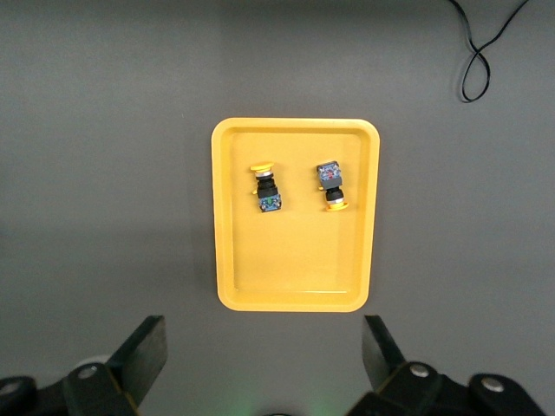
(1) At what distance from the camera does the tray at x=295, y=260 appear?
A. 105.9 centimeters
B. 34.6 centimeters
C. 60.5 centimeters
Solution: C. 60.5 centimeters
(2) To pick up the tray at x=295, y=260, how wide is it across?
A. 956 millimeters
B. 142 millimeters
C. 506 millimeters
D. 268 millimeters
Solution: D. 268 millimeters
